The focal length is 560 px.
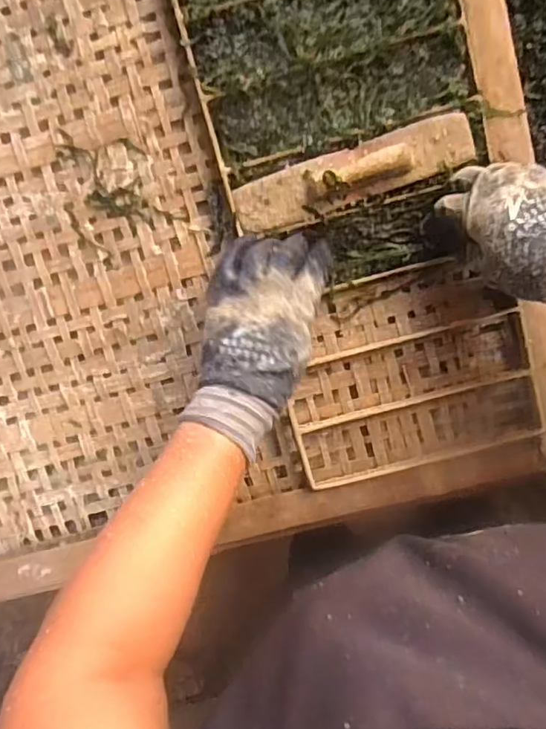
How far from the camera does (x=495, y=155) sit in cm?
50.1

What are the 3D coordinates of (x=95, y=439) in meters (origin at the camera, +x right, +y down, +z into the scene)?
(-0.178, 0.078, 0.577)

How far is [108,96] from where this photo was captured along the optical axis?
1.793 ft

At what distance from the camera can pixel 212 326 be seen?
0.460 meters

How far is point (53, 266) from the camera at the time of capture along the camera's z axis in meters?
0.565

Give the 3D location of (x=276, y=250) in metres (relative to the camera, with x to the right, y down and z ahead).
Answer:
(0.004, -0.093, 0.479)

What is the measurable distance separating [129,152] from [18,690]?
443mm

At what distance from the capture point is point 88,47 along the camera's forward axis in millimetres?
544

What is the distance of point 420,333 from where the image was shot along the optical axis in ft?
1.750

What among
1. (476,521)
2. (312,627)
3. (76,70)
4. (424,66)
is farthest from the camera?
(476,521)

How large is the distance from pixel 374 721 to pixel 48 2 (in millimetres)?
612

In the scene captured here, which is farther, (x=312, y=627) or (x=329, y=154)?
(x=329, y=154)

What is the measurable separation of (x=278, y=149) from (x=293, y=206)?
52 mm

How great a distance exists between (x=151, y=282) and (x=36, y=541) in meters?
0.298

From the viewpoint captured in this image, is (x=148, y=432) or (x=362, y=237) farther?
(x=148, y=432)

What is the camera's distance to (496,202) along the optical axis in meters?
0.421

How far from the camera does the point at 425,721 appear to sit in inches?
6.92

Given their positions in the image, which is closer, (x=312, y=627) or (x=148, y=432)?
(x=312, y=627)

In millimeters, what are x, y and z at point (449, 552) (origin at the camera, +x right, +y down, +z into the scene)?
(92, 98, 279)

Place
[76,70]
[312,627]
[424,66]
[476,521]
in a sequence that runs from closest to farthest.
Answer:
[312,627], [424,66], [76,70], [476,521]

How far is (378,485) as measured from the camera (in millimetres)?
540

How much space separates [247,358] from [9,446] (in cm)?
29.7

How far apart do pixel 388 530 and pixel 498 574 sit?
0.958 m
